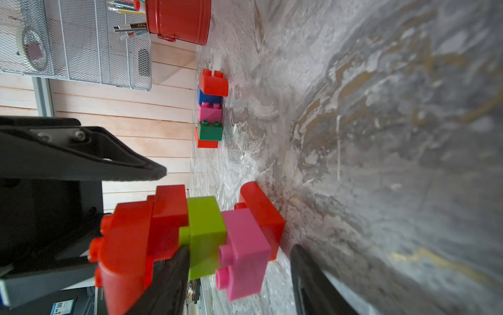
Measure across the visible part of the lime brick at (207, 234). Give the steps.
True size ≈ 2.5 cm
Edge pixels: (179, 242), (226, 229)
Size in the image = √((226 - 179)² + (242 - 229)²) = 49 px
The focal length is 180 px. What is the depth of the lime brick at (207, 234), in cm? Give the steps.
Depth = focal length × true size / size in the image = 180 × 2.5 / 49 = 9.2 cm
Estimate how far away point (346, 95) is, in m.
0.07
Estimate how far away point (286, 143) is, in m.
0.11
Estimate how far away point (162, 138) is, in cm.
66.9
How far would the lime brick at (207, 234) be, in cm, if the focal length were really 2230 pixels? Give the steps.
Depth = focal length × true size / size in the image = 2230 × 2.5 / 49 = 113.8 cm
